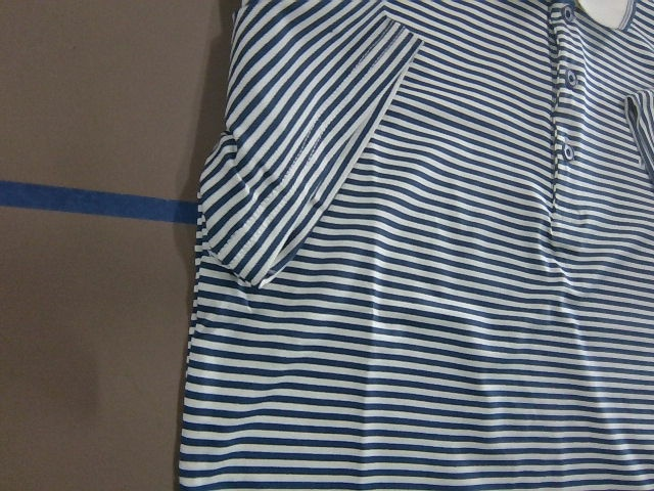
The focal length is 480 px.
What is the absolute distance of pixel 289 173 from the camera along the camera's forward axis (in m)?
0.218

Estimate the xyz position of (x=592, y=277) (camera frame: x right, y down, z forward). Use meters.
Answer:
(0.170, 0.019, 0.306)

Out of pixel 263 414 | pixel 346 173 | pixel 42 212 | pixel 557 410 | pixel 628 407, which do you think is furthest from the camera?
pixel 628 407

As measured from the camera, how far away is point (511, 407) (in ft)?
0.879

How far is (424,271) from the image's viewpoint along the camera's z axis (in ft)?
0.843

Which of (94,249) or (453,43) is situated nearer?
(94,249)

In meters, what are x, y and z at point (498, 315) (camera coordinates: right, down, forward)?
(0.098, 0.038, 0.272)

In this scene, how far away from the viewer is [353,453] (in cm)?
22.7

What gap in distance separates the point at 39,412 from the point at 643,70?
43.7 centimetres

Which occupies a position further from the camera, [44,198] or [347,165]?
[347,165]

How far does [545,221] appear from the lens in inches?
11.52

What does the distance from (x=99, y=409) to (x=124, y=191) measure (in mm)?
89

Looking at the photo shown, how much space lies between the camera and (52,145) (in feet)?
0.636

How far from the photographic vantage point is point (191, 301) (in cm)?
20.8

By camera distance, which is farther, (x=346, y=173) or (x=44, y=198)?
(x=346, y=173)

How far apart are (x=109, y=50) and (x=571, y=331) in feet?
0.966

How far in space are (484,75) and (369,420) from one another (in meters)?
0.213

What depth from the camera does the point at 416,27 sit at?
0.275 meters

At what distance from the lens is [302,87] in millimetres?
229

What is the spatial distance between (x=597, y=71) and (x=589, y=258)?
0.136m

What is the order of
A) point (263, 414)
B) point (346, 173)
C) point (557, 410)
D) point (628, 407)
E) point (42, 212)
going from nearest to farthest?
1. point (42, 212)
2. point (263, 414)
3. point (346, 173)
4. point (557, 410)
5. point (628, 407)

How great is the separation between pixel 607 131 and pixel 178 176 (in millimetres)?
291

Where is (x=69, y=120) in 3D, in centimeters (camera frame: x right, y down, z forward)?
(-10.7, -5.3, 19.8)
